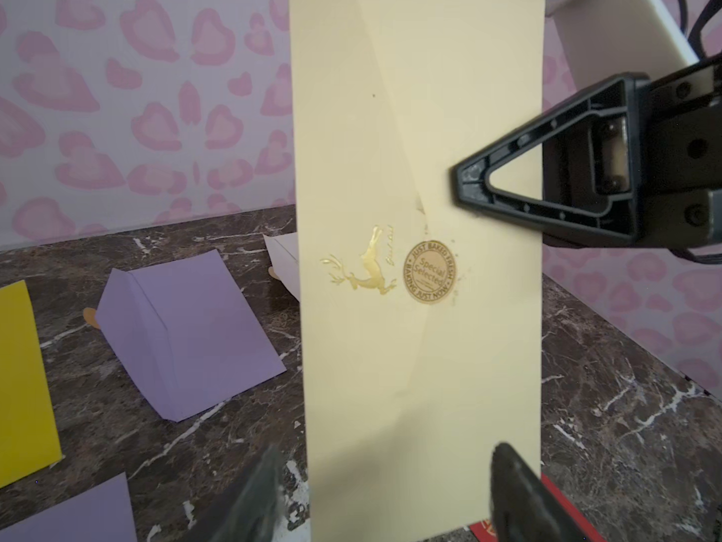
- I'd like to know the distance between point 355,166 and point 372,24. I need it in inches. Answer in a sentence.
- In the real scene, point 355,166 and point 372,24 are separated by 1.9 in, point to point.
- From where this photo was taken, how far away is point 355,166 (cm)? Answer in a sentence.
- The z-distance from the camera to point 355,166 is 12.2 cm.
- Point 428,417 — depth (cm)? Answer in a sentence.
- From the lens, point 428,417 is about 13.6 cm away.
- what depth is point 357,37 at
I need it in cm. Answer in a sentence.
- Seen from the camera, point 357,37 lies at a depth of 12.0 cm.
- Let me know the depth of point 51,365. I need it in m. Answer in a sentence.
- Relative to the camera, point 51,365 sits at a depth of 0.342 m.
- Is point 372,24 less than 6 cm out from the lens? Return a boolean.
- false
